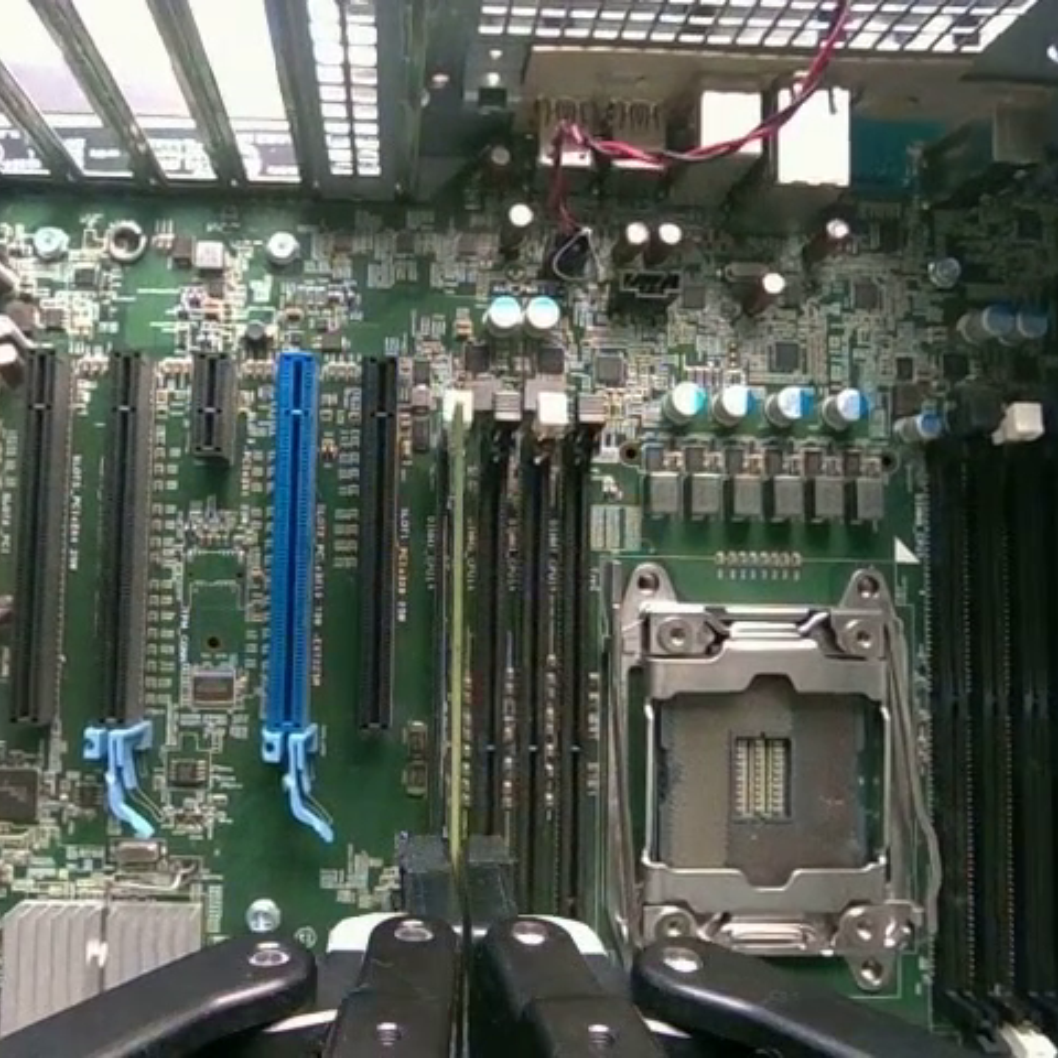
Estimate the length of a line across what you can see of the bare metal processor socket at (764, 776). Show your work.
True size: about 7.5 cm
Edge pixels: (611, 776), (909, 776)
Apparent size = 909 - 611 = 298 px
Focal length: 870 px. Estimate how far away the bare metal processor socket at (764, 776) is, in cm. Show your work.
Distance from the camera = focal length * true size / apparent size = 870 * 7.5 / 298 = 21.9 cm
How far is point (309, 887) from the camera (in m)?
0.210
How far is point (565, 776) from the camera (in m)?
0.210
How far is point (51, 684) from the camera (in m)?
0.208
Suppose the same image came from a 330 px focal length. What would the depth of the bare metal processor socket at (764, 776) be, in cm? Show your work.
Distance from the camera = focal length * true size / apparent size = 330 * 7.5 / 298 = 8.3 cm
